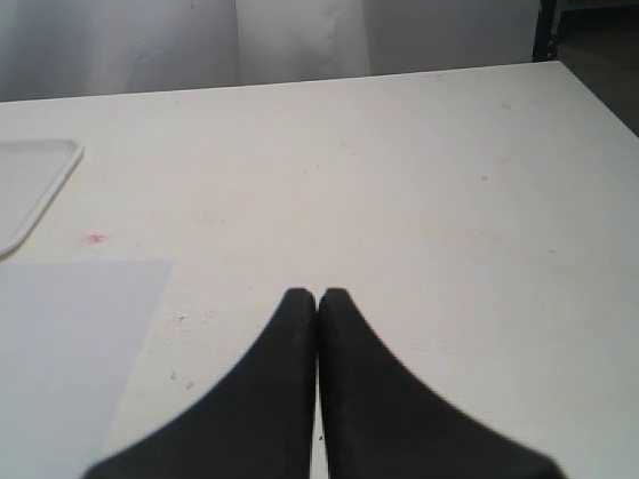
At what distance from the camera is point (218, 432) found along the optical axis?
6.5 centimetres

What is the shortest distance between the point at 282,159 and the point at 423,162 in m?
0.128

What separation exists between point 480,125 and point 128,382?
39.7 cm

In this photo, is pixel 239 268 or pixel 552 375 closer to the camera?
pixel 552 375

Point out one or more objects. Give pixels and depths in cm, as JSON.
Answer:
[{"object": "paper", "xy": [24, 377], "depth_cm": 33.5}]

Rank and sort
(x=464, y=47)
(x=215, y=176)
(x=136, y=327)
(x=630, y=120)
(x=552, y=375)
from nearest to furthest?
(x=552, y=375), (x=136, y=327), (x=215, y=176), (x=464, y=47), (x=630, y=120)

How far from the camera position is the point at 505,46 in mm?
792

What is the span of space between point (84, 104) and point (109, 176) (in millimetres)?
180

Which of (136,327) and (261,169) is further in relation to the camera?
(261,169)

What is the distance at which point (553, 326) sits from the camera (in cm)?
34.6

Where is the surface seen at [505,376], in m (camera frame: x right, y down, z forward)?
(0.102, 0.075, 0.320)

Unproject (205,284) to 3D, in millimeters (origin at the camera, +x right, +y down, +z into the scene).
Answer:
(-79, 31, 390)

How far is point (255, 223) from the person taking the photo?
443mm

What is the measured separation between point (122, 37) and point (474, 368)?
2.072ft

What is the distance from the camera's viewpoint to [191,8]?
71.3cm

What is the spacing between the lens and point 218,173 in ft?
1.661

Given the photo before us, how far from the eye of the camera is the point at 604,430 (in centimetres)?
29.2

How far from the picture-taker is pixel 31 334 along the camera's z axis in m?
0.362
